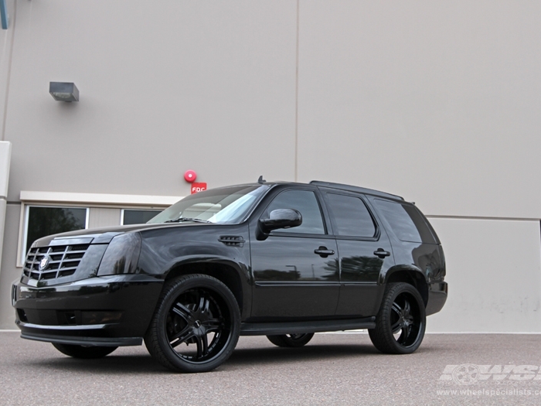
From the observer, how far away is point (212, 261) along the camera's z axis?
5688mm

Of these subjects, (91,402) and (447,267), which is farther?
(447,267)

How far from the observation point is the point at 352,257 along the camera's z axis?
6.98 m

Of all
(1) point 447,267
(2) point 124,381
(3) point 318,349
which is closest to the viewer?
(2) point 124,381

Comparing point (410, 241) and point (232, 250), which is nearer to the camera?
point (232, 250)

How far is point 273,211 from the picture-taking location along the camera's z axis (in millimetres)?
6105

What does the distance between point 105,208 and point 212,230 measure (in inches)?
307

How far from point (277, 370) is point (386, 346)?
197 cm

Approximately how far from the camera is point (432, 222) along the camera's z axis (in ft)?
47.3

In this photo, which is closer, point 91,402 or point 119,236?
point 91,402

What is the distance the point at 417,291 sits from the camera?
25.7 ft

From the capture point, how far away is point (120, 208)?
13211mm

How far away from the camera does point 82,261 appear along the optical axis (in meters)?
5.37

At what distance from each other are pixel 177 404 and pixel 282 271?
2.33m

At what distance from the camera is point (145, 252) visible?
5301mm

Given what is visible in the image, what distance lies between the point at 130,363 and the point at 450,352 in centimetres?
391

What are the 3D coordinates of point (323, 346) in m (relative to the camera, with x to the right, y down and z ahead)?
(0.68, 1.86, 8.74)

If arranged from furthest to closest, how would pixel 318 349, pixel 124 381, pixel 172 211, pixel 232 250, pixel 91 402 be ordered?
pixel 318 349
pixel 172 211
pixel 232 250
pixel 124 381
pixel 91 402

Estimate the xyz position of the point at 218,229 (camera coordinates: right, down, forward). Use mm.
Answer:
(-454, 229, 5891)

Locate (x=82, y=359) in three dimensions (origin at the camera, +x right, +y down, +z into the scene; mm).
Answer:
(-1805, 1497, 6492)

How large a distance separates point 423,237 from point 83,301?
4597mm

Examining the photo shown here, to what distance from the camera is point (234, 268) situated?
5.86m

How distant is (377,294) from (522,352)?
2263 millimetres
